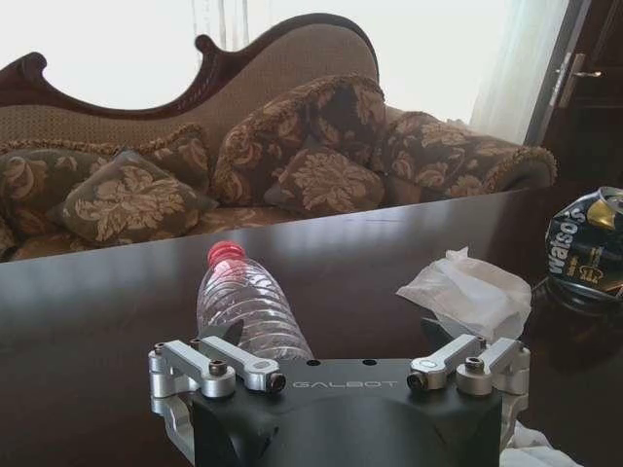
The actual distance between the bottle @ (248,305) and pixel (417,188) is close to 1.20 metres.
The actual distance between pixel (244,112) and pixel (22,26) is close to 1.01 metres.
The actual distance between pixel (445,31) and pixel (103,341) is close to 2.59 metres.
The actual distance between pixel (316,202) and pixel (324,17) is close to 0.80 metres.
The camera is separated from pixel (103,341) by 0.29 metres.
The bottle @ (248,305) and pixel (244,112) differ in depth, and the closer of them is the bottle @ (248,305).
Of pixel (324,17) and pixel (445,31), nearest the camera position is pixel (324,17).
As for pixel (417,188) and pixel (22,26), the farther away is pixel (22,26).
